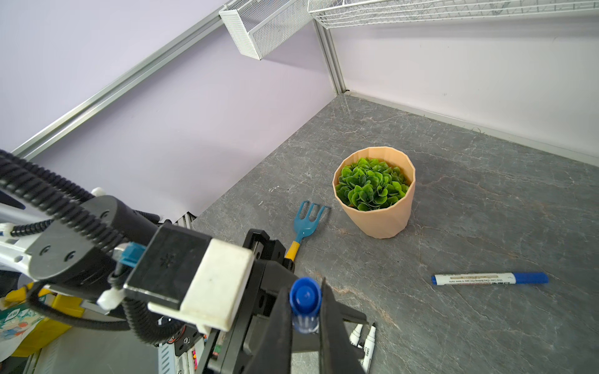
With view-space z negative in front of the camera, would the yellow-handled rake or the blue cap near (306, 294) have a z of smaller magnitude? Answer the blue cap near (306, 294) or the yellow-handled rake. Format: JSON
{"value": "the blue cap"}

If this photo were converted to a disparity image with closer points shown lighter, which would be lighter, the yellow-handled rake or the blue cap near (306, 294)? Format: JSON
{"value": "the blue cap"}

